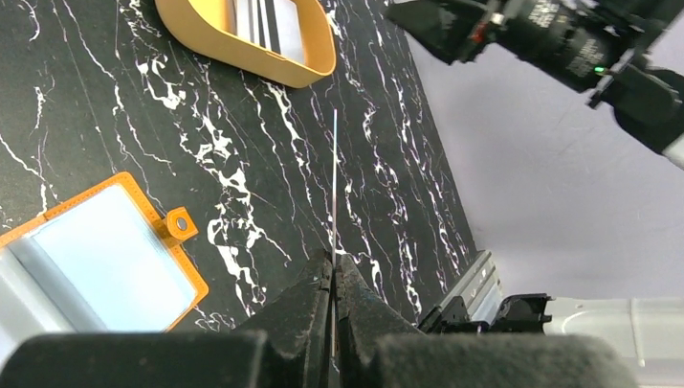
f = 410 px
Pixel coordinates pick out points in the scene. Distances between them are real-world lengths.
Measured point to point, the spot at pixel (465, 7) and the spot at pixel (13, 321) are 0.38 meters apart.
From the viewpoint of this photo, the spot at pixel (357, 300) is 0.09 meters away.
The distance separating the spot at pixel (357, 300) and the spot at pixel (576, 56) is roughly 0.38 meters.
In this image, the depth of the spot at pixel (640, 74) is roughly 0.35 meters.
